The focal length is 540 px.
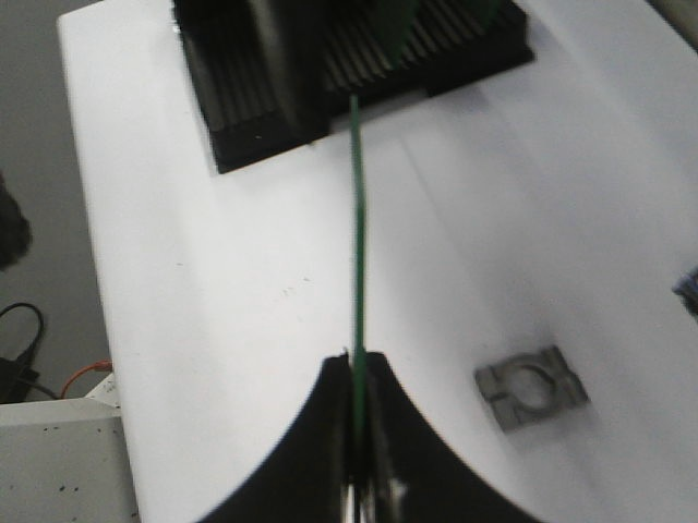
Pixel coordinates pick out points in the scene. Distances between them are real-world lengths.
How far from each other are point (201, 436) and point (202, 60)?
0.954 ft

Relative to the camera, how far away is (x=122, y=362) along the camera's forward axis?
35.7cm

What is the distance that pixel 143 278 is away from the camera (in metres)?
0.384

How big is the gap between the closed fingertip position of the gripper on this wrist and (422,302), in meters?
0.242

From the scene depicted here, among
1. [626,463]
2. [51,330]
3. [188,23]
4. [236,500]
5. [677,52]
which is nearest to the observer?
[236,500]

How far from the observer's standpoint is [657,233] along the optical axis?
0.356 m

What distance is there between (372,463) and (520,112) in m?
0.382

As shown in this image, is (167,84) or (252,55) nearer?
(252,55)

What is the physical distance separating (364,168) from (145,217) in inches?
6.69

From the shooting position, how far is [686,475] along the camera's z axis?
0.292 m

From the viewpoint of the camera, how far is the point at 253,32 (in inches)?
17.75

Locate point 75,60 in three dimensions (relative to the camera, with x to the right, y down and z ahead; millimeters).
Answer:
(-246, -172, 494)

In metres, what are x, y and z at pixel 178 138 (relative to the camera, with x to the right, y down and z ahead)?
(-0.137, -0.090, 0.440)

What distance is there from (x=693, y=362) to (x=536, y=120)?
197mm

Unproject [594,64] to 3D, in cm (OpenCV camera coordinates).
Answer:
(19.6, -14.5, 42.6)

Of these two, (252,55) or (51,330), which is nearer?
(252,55)

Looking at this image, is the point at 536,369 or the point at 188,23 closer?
the point at 536,369

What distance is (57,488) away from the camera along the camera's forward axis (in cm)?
65.8

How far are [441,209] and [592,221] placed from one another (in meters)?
0.101

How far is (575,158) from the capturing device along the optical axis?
0.389 m

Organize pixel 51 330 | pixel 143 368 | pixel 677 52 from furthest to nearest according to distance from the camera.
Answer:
pixel 51 330
pixel 677 52
pixel 143 368

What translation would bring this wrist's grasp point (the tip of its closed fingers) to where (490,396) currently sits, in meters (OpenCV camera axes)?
(0.080, 0.053, 0.193)

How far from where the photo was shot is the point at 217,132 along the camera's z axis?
394 millimetres

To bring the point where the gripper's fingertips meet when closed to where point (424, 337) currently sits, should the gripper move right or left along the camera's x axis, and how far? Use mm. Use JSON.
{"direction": "right", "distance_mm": 47}

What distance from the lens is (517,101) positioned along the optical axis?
41.9 centimetres

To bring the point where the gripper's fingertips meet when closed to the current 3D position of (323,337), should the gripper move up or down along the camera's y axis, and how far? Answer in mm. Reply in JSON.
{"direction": "down", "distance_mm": 26}

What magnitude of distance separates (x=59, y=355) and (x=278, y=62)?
1231mm
